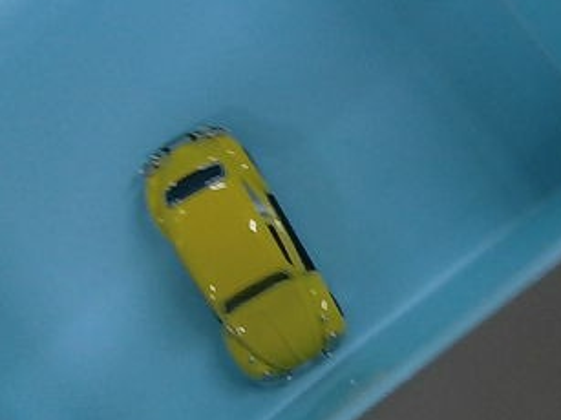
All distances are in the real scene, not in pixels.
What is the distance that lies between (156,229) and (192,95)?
0.058 m

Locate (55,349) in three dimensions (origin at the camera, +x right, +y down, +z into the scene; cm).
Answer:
(-9.4, 5.9, 36.9)

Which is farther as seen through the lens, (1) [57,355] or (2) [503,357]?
(1) [57,355]

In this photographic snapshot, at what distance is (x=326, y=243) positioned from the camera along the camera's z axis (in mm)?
354

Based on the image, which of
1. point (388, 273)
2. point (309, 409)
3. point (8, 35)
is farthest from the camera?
point (8, 35)

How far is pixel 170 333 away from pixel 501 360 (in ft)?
0.460

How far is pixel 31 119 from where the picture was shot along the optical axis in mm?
372

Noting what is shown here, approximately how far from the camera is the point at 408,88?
351mm

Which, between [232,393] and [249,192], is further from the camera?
[232,393]

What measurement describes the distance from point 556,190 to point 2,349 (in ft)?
0.794

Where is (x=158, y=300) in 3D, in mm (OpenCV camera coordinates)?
(-51, 38, 363)

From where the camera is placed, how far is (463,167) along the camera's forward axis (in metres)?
0.347

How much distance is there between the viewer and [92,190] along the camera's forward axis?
36.8cm

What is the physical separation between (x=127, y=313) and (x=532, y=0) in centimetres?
21.1

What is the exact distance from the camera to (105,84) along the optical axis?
369 mm

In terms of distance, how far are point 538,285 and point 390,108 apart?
97mm

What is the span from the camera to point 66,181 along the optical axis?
1.213 ft

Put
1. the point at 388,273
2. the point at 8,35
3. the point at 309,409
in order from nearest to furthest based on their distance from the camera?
the point at 309,409 < the point at 388,273 < the point at 8,35

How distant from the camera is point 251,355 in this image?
336mm

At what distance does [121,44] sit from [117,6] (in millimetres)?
16

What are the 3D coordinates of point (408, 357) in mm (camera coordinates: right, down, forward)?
(40, 47, 262)

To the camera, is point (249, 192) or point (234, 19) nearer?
point (249, 192)

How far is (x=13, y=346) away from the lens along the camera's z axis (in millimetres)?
371
